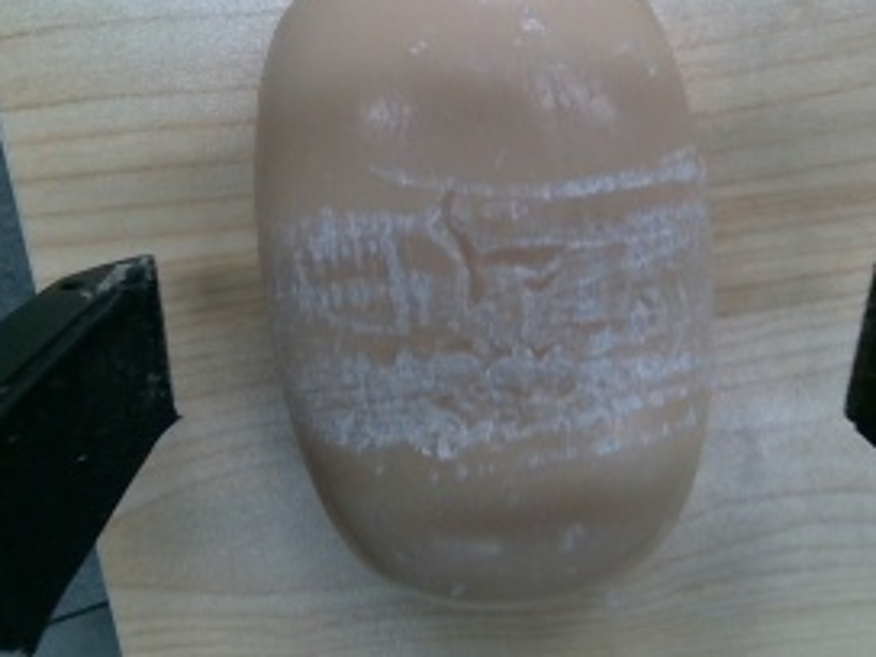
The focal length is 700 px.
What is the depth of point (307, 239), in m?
0.08
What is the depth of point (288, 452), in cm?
11.3
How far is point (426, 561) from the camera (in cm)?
9.0
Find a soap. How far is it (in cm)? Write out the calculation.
Position in the image: (484, 262)
Edge pixels: (270, 289), (704, 235)
Apparent size = √((704 − 270)² + (289 − 235)²) = 437 px
Physical size ≈ 5.3 cm
Distance = focal length × physical size ÷ apparent size = 700 × 5.3 ÷ 437 = 8.5 cm
